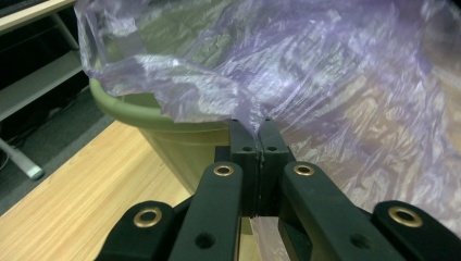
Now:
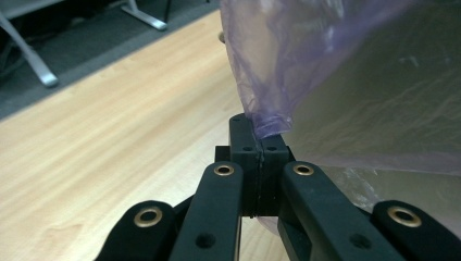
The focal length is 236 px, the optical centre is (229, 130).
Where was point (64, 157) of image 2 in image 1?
[47, 232]
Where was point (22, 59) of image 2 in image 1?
[6, 160]
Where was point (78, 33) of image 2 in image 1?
[56, 122]
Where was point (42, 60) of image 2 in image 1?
[26, 155]
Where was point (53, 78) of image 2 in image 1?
[39, 170]
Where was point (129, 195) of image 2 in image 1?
[97, 245]
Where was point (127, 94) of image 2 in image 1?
[90, 172]
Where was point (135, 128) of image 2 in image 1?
[98, 197]
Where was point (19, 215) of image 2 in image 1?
out of view
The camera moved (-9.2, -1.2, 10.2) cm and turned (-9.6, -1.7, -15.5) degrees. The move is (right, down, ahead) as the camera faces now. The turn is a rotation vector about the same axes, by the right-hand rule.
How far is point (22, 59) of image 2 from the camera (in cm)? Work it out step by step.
Match in image 1: (6, 160)
Lens distortion: small
Corrected for the turn = (6, 160) rotated by (9.6, 1.7, 15.5) degrees = (21, 62)
Shift in y = 62 − 59 = 3 px, too small to triangulate
Estimated depth ≈ 144.5 cm
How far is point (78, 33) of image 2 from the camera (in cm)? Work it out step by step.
Match in image 1: (56, 122)
Lens distortion: small
Corrected for the turn = (56, 122) rotated by (9.6, 1.7, 15.5) degrees = (74, 37)
Shift in x = 74 − 78 = -4 px, too small to triangulate
Estimated depth ≈ 163.2 cm
